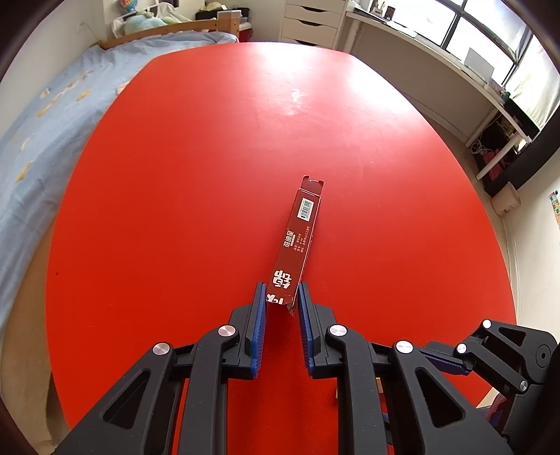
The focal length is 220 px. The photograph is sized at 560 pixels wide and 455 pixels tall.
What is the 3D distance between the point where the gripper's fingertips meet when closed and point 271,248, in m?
0.032

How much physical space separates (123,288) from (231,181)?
11.7cm

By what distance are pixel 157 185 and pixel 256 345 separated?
0.491 ft

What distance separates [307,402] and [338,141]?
23.0 cm

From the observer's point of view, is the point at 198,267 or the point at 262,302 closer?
the point at 262,302

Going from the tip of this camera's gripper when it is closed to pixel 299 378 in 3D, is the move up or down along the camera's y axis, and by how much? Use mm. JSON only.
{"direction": "down", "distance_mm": 51}

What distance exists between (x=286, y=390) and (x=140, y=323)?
4.03 inches

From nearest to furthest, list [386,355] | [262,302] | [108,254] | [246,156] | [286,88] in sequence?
[386,355], [262,302], [108,254], [246,156], [286,88]

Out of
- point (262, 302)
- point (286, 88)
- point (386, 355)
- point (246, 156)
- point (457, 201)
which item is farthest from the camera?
point (286, 88)

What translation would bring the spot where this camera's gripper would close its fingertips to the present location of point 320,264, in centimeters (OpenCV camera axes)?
(2.6, -1.7, 1.5)

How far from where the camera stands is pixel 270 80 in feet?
0.826

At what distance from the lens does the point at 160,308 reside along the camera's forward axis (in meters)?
0.118

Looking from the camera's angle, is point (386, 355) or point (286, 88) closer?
point (386, 355)

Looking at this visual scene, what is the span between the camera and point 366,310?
5.34 inches

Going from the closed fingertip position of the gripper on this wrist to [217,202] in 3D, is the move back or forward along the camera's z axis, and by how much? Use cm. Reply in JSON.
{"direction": "forward", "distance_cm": 2.4}

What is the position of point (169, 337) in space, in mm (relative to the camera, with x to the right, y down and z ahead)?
(-71, 63, 111)

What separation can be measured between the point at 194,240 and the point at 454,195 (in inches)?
11.41

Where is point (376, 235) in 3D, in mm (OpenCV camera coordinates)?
(76, -1, 162)

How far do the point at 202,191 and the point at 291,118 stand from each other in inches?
5.12

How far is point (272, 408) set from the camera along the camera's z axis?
0.331ft

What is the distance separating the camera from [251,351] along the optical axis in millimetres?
72

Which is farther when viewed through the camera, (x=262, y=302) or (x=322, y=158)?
(x=322, y=158)

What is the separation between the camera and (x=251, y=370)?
0.066 metres

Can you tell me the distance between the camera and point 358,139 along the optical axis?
0.698 ft

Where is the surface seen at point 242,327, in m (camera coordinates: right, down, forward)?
(-0.017, 0.038, 0.085)

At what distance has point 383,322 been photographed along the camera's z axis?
133 mm

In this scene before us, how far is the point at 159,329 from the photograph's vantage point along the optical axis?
11.2cm
